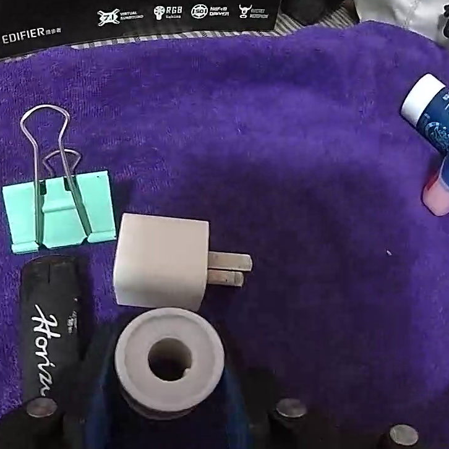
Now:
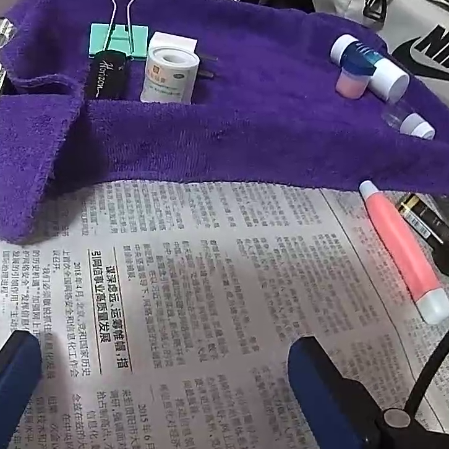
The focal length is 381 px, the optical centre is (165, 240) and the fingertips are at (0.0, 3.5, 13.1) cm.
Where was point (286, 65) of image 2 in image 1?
[347, 161]
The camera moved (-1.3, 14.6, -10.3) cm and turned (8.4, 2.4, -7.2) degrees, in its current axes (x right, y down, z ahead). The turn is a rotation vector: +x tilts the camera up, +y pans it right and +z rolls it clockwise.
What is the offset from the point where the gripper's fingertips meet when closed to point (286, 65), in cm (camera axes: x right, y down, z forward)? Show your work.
In image 1: (347, 161)
Lens distortion: too large to triangulate
Depth by eye ~ 28.8 cm
Right of the camera ~ 10.3 cm
Down from the camera ~ -14.8 cm
Offset = (right, down, depth) - fingertips = (10.3, -14.8, 28.8) - (0.0, 3.5, 13.1) = (10.3, -18.3, 15.7) cm
Between the fingers? no
